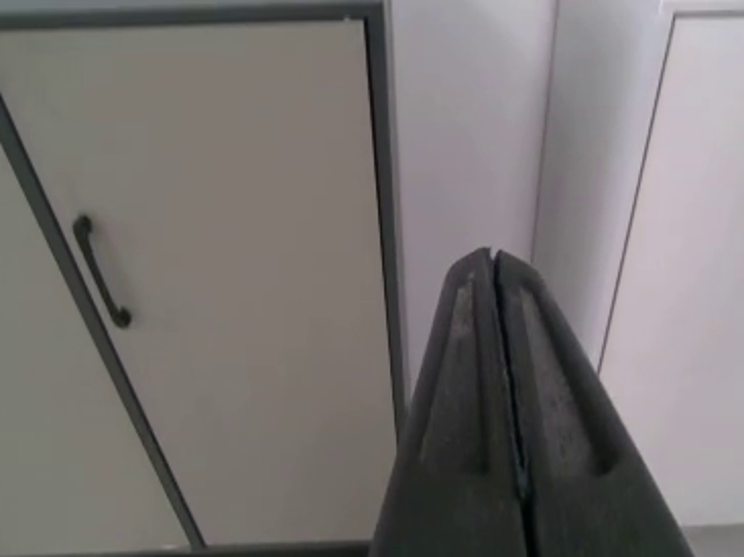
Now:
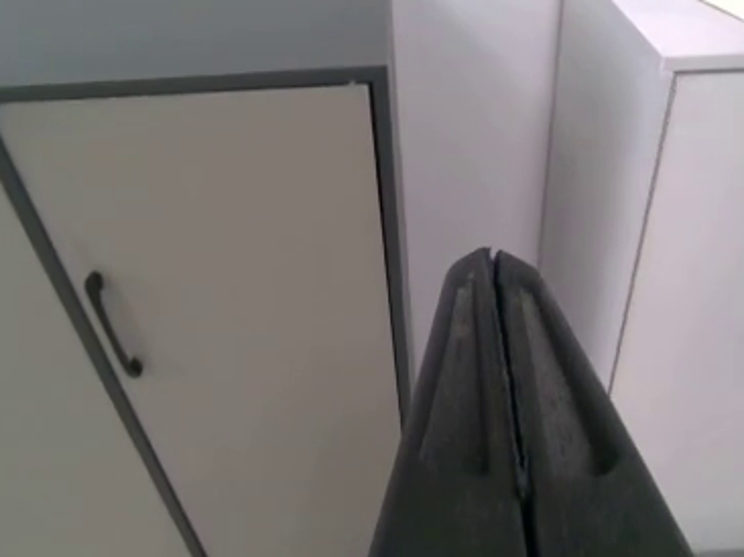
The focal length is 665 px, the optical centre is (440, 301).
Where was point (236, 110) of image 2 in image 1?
[230, 46]
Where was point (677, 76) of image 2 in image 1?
[676, 19]
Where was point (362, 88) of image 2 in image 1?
[358, 25]
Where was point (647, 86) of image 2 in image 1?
[645, 32]
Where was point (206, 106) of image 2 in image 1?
[199, 41]
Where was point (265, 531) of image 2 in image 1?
[253, 495]
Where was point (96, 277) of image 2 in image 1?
[85, 221]
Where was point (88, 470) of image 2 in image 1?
[75, 427]
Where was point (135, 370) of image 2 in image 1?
[123, 321]
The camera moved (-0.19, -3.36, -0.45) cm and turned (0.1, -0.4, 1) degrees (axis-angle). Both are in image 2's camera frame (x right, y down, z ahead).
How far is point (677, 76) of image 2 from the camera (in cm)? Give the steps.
In image 1: (676, 19)
Lens distortion: small
Without the rotation = (676, 19) rotated by (-0.1, 0.4, -1) degrees = (676, 16)
Disparity in y = 16 - 76 = -60 px
Pixels from centre = 16 - 301 = -285 px
Depth = (focal length · move down - pixels from centre · move ahead) / disparity = (665 · (-3.36) - (-285) · (-0.45)) / (-60) = (-2234.4 - 128.25) / (-60) = -2362.65 / (-60) = 39.4 cm
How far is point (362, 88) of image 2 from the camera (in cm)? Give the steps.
In image 1: (358, 25)
Lens distortion: small
Without the rotation = (358, 25) rotated by (-0.1, 0.4, -1) degrees = (358, 28)
Disparity in y = 28 - 88 = -60 px
Pixels from centre = 28 - 301 = -273 px
Depth = (focal length · move down - pixels from centre · move ahead) / disparity = (665 · (-3.36) - (-273) · (-0.45)) / (-60) = (-2234.4 - 122.85) / (-60) = -2357.25 / (-60) = 39.3 cm
